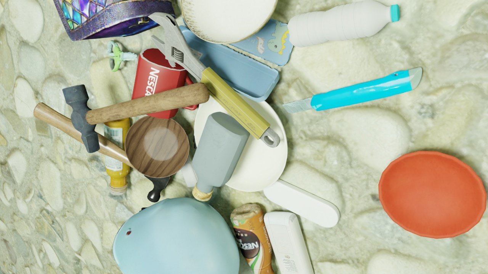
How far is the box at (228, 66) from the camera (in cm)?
55.5
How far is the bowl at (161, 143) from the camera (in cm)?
65.7
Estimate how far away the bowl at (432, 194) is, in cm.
45.8
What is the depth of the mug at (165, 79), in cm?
62.3
